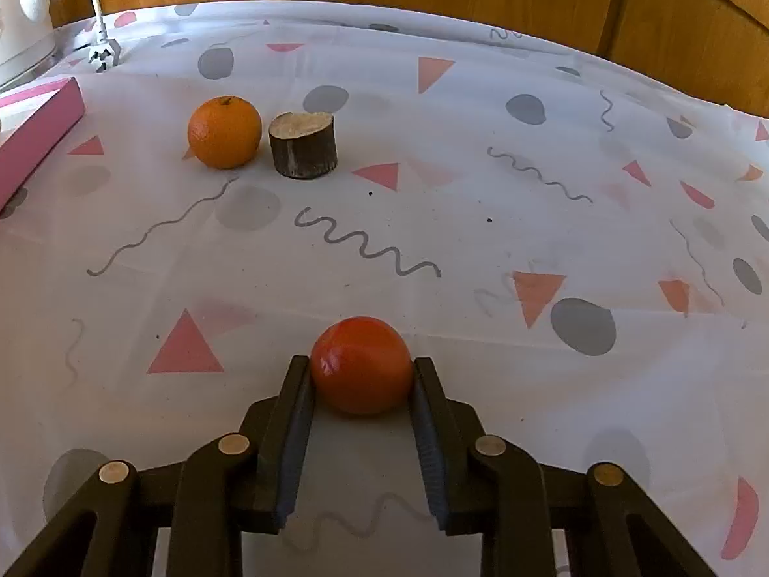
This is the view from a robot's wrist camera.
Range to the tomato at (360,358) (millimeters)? 105 millimeters
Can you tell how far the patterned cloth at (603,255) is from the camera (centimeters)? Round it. 17 centimeters
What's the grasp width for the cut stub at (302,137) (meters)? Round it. 0.03 meters
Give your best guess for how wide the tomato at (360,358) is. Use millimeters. 28 millimeters
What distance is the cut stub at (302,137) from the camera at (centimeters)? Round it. 18 centimeters
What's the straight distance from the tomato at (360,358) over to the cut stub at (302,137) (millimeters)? 117 millimeters
